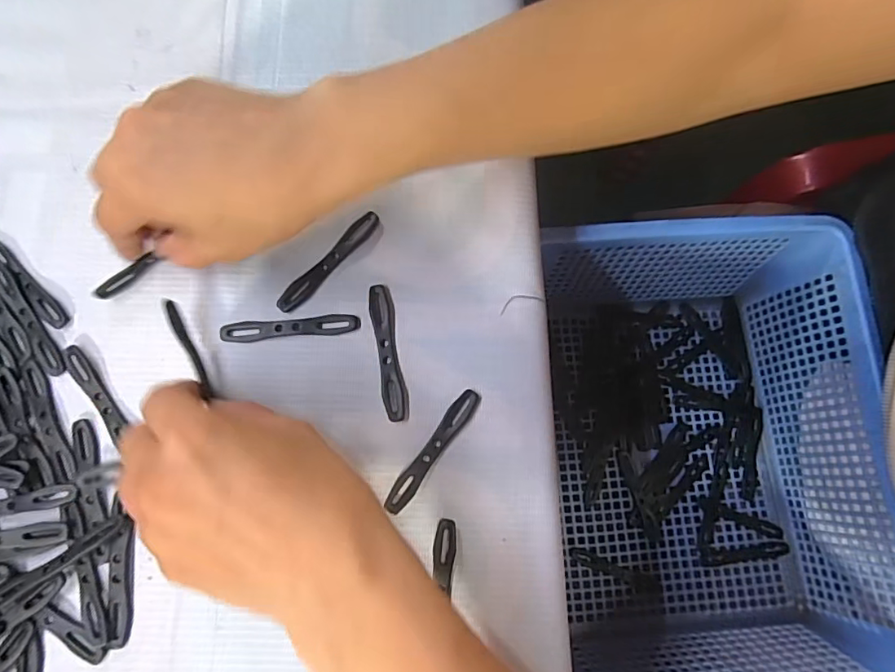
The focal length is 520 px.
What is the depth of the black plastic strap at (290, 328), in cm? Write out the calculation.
Edge pixels: (219, 334), (361, 322)
Real span ~ 7.2 cm
Span in the image = sqrt((361 - 219)**2 + (334 - 322)**2) = 143 px
Distance from the camera = focal length * real span / span in the image = 520 * 7.2 / 143 = 26.2 cm
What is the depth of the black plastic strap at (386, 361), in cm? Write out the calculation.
Edge pixels: (377, 284), (399, 422)
Real span ~ 7.0 cm
Span in the image = sqrt((399 - 377)**2 + (422 - 284)**2) = 140 px
Distance from the camera = focal length * real span / span in the image = 520 * 7.0 / 140 = 26.0 cm
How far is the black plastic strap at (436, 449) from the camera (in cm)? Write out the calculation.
Edge pixels: (476, 392), (387, 511)
Real span ~ 7.2 cm
Span in the image = sqrt((476 - 387)**2 + (511 - 392)**2) = 149 px
Distance from the camera = focal length * real span / span in the image = 520 * 7.2 / 149 = 25.1 cm
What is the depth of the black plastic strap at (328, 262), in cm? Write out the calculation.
Edge pixels: (280, 310), (376, 214)
Real span ~ 7.1 cm
Span in the image = sqrt((376 - 280)**2 + (310 - 214)**2) = 136 px
Distance from the camera = focal length * real span / span in the image = 520 * 7.1 / 136 = 27.1 cm
